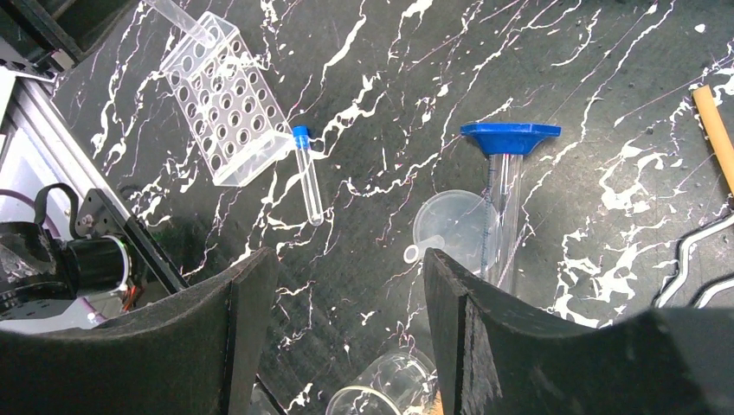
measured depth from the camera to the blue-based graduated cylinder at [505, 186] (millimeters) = 233
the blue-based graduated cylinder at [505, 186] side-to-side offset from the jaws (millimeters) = right 94
